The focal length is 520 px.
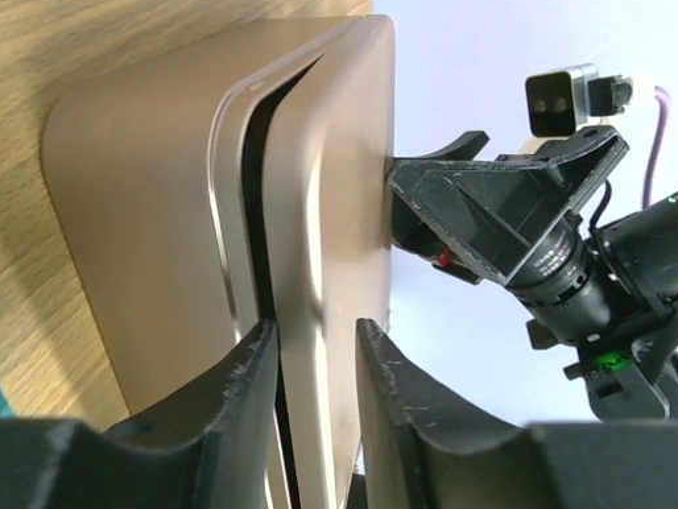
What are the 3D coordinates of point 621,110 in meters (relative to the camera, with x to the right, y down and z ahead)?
(0.175, -0.089, 0.326)

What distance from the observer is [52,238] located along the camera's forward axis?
15.1 centimetres

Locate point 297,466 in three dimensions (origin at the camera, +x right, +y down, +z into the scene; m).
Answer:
(-0.014, 0.074, 0.176)

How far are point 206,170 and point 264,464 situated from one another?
0.071 m

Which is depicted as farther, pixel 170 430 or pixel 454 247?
pixel 454 247

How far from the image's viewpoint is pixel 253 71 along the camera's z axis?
5.84 inches

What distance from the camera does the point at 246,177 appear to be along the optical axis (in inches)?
5.10

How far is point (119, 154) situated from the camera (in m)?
0.130

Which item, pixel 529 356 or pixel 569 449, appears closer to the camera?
pixel 569 449

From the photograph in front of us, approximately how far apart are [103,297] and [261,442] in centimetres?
7.8

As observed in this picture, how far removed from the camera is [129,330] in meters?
0.164

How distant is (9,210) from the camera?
13.6 centimetres

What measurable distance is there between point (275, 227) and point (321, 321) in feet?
0.104

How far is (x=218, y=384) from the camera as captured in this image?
0.093 m

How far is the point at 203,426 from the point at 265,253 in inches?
2.76

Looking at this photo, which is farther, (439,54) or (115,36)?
(439,54)

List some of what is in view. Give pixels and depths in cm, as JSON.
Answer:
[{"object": "lid", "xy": [327, 212], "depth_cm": 14.1}]

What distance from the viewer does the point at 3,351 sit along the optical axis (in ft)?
0.450
